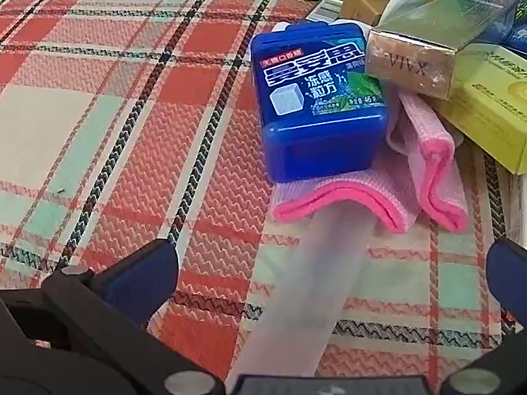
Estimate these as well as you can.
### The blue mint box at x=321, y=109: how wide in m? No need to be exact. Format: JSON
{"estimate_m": 0.05}

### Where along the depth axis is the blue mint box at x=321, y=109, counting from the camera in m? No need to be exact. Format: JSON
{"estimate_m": 0.20}

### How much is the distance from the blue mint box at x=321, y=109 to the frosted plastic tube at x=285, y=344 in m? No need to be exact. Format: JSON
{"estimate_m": 0.10}

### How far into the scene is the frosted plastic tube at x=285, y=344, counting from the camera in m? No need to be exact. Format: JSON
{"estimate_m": 0.18}

